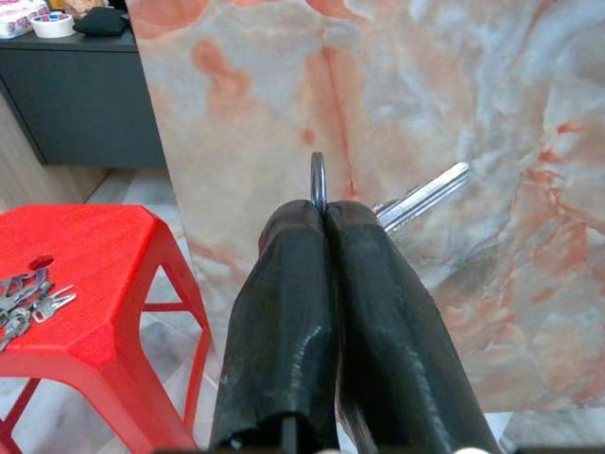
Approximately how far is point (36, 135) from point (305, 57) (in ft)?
3.675

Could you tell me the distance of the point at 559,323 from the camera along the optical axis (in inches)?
16.60

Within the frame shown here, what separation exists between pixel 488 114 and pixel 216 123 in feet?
0.643

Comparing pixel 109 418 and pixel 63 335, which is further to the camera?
pixel 109 418

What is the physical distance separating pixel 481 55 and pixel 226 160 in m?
0.191

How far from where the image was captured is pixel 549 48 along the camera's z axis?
0.250m

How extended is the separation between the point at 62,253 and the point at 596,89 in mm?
626

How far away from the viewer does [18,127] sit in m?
1.024

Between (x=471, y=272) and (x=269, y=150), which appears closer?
(x=269, y=150)

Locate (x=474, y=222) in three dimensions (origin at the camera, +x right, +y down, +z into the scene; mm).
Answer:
(151, -2, 333)

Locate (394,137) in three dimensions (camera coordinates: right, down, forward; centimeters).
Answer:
(6.9, -6.4, 28.2)

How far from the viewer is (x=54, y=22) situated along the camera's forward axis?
931mm

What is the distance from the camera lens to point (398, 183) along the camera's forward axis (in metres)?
0.306

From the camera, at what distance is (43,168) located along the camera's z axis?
1127 mm

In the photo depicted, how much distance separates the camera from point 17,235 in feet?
1.868

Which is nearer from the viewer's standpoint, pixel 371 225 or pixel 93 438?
pixel 371 225

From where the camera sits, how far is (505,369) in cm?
47.5

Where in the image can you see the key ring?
(319, 181)
